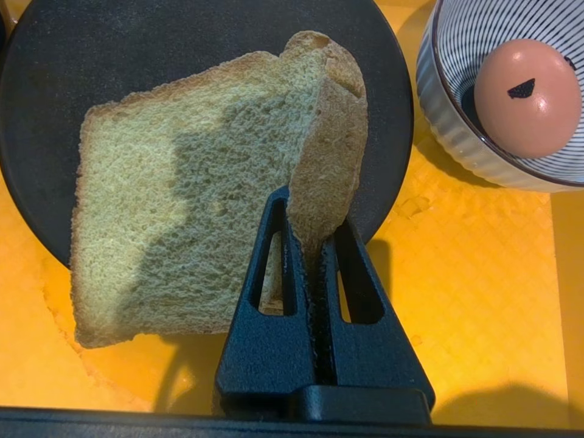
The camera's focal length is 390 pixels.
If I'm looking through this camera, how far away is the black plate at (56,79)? From the lens, the black plate at (56,79) is about 18.2 cm away.
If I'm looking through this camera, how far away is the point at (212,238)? From the lens, the point at (212,238) is about 13.8 cm away.
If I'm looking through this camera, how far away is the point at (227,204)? From the lens, the point at (227,204) is about 13.8 cm away.
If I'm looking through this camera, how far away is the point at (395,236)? From the lens, the point at (395,236) is about 21.3 cm away.
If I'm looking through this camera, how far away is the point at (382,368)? From the lens, the point at (382,368) is about 7.5 cm away.
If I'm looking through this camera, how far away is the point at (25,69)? From the lens, the point at (25,69) is about 17.8 cm away.
